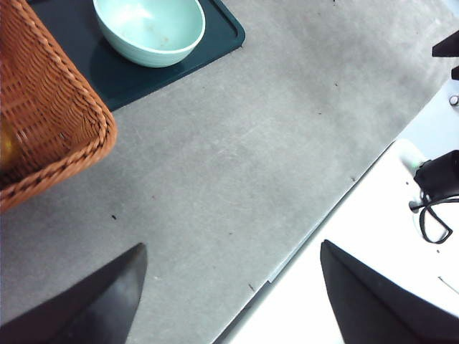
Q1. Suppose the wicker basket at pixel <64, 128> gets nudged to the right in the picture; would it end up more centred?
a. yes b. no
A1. a.

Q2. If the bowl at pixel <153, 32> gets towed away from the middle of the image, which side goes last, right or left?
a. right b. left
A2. a.

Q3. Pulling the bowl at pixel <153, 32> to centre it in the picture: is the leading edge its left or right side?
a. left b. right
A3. b.

